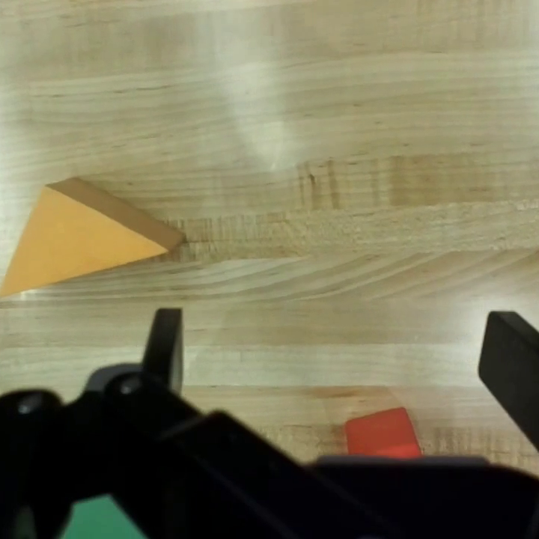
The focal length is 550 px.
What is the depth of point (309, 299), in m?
0.316
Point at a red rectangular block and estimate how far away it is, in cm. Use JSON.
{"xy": [382, 433], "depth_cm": 30.8}
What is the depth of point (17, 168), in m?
0.320
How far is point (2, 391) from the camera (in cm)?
36.1
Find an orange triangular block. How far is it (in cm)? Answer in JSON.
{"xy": [83, 240], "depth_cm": 28.4}
